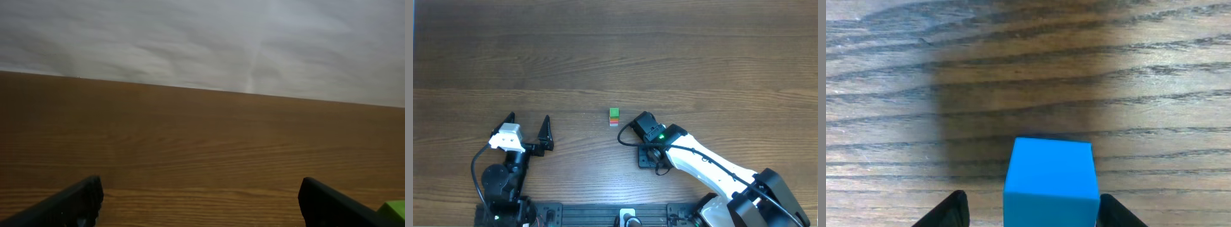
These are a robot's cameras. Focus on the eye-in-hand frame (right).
Input: Determine the additional camera distance of the spot at pixel column 844, row 102 over the blue cube near column 1049, row 196.
Output: 2.1 cm.
Input: Determine the additional camera distance of the spot at pixel column 852, row 142 over the spot at pixel column 1080, row 173.
Options: 2.2 cm | 20.6 cm | 9.7 cm | 4.6 cm
Output: 2.2 cm
Input: So which is further, the spot at pixel column 941, row 151 or the spot at pixel column 1091, row 203?
Options: the spot at pixel column 941, row 151 | the spot at pixel column 1091, row 203
Output: the spot at pixel column 941, row 151
Input: The blue cube near column 1049, row 196 is how far from the spot at pixel column 852, row 142?
Options: 7.7 cm | 15.1 cm | 10.8 cm | 5.5 cm
Output: 7.7 cm
Input: The spot at pixel column 841, row 73 is less than 20 cm from camera, true?
Options: No | Yes
Output: Yes
Input: Estimate how far from the lens the spot at pixel column 928, row 122 is.
Options: 9.6 cm | 4.6 cm
Output: 9.6 cm
